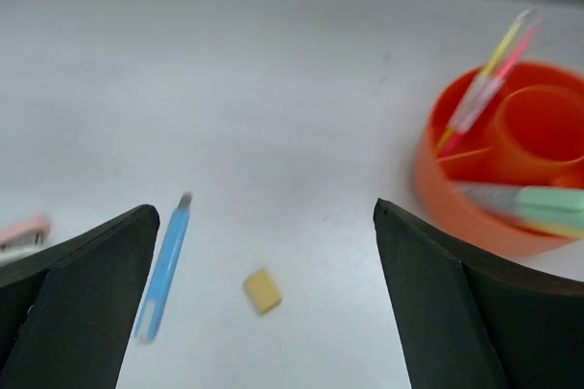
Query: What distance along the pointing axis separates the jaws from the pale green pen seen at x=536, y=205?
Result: 6 centimetres
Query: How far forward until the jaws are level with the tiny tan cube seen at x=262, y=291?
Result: 5 centimetres
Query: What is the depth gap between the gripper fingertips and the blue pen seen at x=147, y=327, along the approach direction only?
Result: 2 centimetres
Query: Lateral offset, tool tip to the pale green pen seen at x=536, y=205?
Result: right 18 centimetres
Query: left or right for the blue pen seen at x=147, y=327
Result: left
